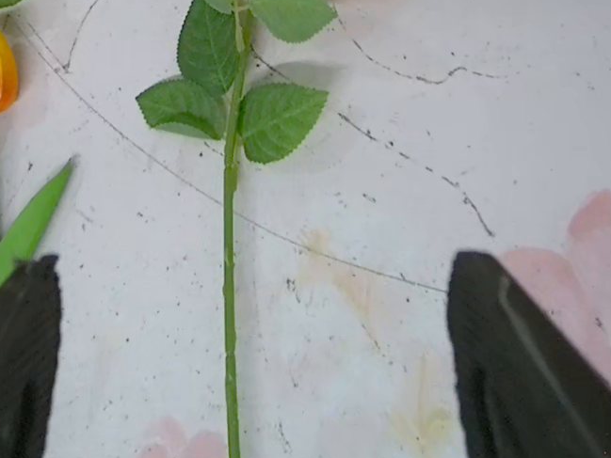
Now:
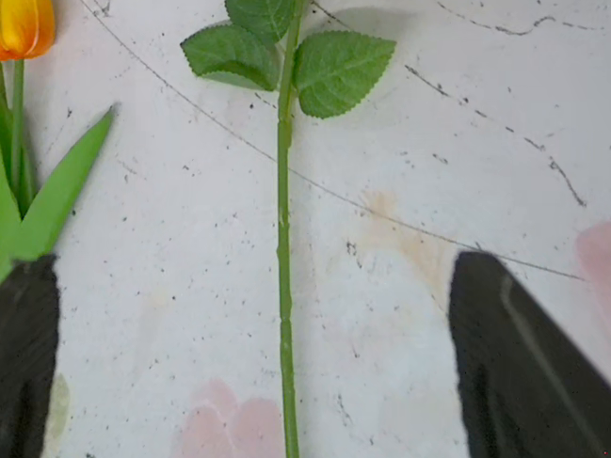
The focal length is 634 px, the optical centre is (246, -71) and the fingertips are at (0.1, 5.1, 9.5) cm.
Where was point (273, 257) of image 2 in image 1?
[219, 296]
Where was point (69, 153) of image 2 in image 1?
[29, 204]
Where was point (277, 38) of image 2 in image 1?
[224, 90]
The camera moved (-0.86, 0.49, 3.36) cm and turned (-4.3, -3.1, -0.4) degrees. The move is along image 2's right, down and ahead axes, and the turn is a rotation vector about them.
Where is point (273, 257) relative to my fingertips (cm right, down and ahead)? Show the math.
Same point in image 1: (219, 296)
Lens distortion: small, but non-square pixels can throw off triangulation
Depth ≈ 27.4 cm
Right of the camera ≈ 1.1 cm
Down from the camera ≈ 13.2 cm
From the fingertips = (right, down, depth) - fingertips = (1.1, 13.2, 27.4) - (0.1, 5.1, 9.5) = (1.0, 8.1, 17.9) cm
If I closed now, would that point be between the fingertips? no
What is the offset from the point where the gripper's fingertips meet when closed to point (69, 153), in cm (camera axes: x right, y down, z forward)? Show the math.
Same point in image 1: (29, 204)
Lens distortion: small
Without the rotation = (29, 204) rotated by (4.3, 3.1, 0.4) degrees = (71, 144)
Shift in y = 144 - 153 = -9 px, too small to triangulate
Depth ≈ 30.3 cm
Right of the camera ≈ -8.5 cm
Down from the camera ≈ 10.0 cm
From the fingertips = (right, down, depth) - fingertips = (-8.5, 10.0, 30.3) - (0.1, 5.1, 9.5) = (-8.6, 4.9, 20.8) cm
If I closed now, would that point be between the fingertips? no
